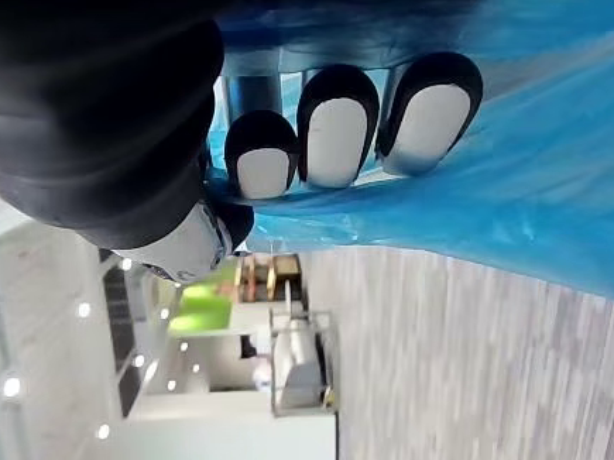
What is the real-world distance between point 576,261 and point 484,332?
141.8cm

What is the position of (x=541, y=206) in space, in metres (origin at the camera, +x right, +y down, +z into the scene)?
(0.076, -0.008, 0.150)

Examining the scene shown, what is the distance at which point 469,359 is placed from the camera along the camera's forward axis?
1.559 m

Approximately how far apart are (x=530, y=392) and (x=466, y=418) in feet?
1.449

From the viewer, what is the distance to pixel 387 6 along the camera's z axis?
0.079 metres

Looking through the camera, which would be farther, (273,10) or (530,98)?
(530,98)

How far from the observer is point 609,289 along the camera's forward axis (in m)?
0.155

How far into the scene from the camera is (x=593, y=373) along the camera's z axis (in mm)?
1007

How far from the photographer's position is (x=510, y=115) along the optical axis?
14.3cm

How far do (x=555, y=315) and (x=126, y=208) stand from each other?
48.72 inches

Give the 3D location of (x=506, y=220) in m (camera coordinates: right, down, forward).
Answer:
(0.066, -0.003, 0.151)

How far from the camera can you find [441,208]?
15.0 centimetres

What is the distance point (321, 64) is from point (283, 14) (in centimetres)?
1.5

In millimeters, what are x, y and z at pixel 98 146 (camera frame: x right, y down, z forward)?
(-29, -12, 57)

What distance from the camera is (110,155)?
0.197ft

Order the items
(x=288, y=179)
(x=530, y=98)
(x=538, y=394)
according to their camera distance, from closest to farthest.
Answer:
(x=288, y=179) → (x=530, y=98) → (x=538, y=394)

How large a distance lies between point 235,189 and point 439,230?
8.1 centimetres

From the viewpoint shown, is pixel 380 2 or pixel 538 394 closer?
pixel 380 2

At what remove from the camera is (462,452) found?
5.329 ft

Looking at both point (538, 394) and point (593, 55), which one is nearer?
point (593, 55)

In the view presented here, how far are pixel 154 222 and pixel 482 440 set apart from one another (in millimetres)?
1680

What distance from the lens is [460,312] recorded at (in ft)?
5.291

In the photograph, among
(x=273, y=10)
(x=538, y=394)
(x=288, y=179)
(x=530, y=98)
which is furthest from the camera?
(x=538, y=394)
